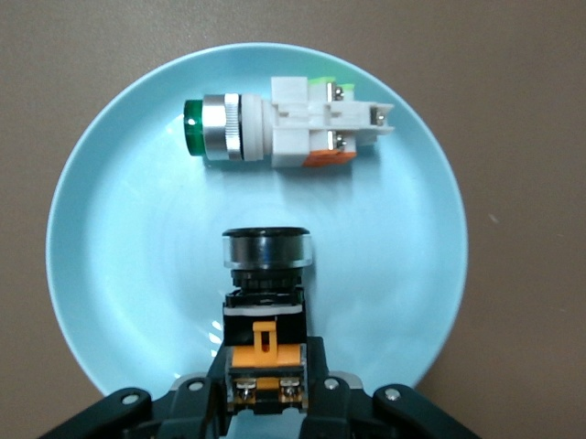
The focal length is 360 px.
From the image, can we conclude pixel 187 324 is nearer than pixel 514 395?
Yes

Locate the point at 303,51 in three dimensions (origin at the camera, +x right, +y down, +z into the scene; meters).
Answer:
(0.003, -0.074, 0.151)

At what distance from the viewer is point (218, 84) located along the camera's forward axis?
0.519 feet

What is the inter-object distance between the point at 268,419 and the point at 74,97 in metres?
0.176

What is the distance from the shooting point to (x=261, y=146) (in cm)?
14.2

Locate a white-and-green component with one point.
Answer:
(287, 123)

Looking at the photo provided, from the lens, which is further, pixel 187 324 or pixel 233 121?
pixel 187 324

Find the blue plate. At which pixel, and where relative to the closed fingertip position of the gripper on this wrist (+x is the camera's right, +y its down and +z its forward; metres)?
(109, 274), offset (-0.076, -0.038, -0.001)

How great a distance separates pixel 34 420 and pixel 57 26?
18.3cm

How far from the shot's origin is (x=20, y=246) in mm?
163

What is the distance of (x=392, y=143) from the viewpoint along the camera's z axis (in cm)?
16.5

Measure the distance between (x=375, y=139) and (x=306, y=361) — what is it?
0.097m

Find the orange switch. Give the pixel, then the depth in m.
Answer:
(266, 310), 0.126 m

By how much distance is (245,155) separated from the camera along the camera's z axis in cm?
14.7

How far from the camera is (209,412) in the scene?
10.1cm

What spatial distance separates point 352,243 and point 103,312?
0.121 m

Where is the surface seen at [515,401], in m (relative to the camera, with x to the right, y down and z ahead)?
(0.119, 0.097, 0.191)

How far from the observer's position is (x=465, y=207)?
0.599 ft

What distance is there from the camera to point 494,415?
0.190 meters

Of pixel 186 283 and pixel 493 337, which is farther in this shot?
pixel 493 337
